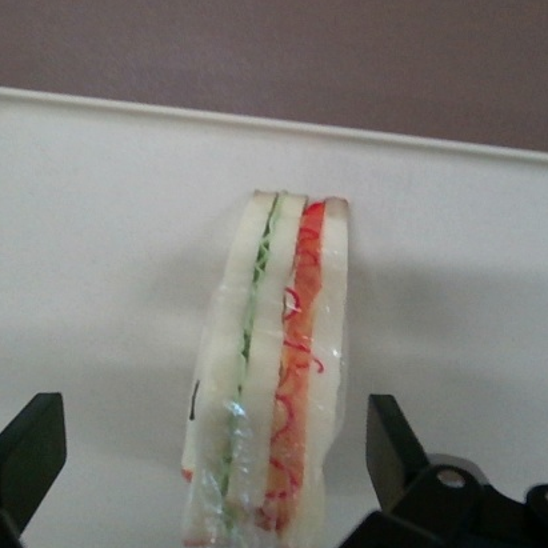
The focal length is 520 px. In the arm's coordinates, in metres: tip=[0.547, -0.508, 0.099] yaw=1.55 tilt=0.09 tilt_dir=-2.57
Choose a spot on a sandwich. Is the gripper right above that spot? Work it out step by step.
Sandwich: at (268, 378)
Where the gripper would land: (220, 398)
Offset right in the image ≈ 0.016 m
Offset up in the image ≈ 0.005 m
Image right, in the arm's axes = (cos(yaw), sin(yaw)) = (cos(1.55), sin(1.55)) = (0.021, 1.000)
Image up, in the arm's axes = (-sin(yaw), cos(yaw)) = (-1.000, 0.021)
Move = offset right * image right + offset up * image up = 0.016 * (0.021, 1.000) + 0.005 * (-1.000, 0.021) = (-0.005, 0.016) m
Target = tip + move = (0.547, -0.508) + (-0.005, 0.016) = (0.542, -0.492) m
Length of the move = sqrt((-0.005)^2 + 0.016^2) = 0.017 m
Lined up (within 0.02 m)? 0.017 < 0.02, so yes
